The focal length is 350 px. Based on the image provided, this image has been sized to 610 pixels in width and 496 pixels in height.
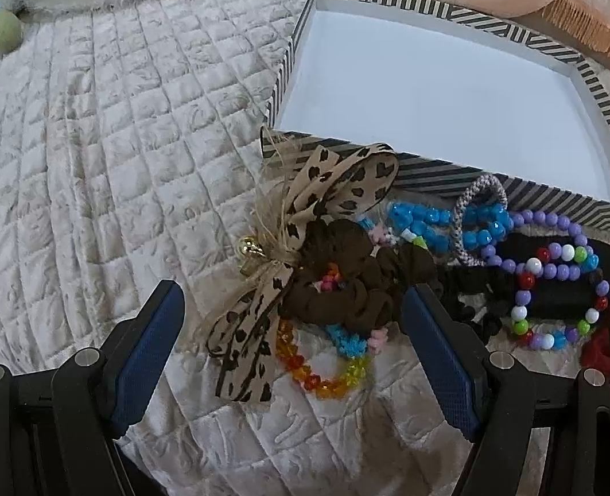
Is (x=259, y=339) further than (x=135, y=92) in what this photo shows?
No

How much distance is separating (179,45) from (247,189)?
19.2cm

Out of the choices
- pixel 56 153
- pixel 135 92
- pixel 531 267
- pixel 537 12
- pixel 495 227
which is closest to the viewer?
pixel 531 267

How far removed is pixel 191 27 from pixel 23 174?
0.222 metres

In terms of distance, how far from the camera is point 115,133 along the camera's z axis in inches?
9.17

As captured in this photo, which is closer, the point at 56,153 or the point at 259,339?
the point at 259,339

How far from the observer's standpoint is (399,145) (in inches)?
9.23

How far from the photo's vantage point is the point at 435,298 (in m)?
0.104

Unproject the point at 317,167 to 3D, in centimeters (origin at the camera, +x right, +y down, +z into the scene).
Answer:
(0.6, -4.0, 17.1)

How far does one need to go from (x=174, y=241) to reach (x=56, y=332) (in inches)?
3.71

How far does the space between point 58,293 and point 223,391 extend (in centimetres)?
12.2

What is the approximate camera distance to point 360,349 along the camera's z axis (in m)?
0.163

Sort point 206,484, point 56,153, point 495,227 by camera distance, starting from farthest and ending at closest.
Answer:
point 56,153
point 495,227
point 206,484

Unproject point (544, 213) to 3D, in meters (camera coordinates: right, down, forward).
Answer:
(0.157, -0.017, 0.193)

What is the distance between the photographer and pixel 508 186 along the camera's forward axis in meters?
0.193

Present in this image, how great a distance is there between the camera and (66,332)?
16.9 centimetres

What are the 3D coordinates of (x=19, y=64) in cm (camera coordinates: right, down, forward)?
(-34.6, -20.8, 28.0)

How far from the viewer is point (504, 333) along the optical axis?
17.9 centimetres

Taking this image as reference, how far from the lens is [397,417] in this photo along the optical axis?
16.1cm

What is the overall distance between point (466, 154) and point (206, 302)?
0.203 m

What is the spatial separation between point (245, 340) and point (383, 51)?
0.896ft

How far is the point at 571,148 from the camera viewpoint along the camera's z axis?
0.249m

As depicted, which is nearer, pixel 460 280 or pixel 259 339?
pixel 259 339
